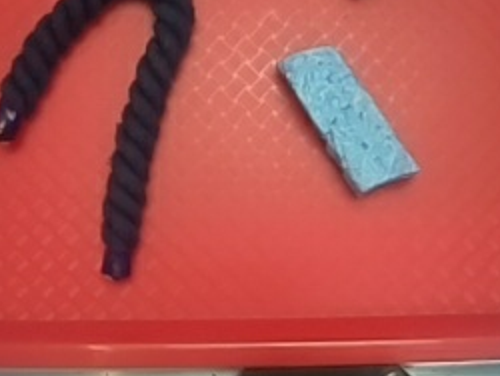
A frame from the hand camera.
Suppose the picture is rotated 270 degrees counterclockwise. Is the blue sponge then in the top or bottom half?

Bottom

If the photo were rotated 180 degrees, which side would the blue sponge end up on, left or right?

Left

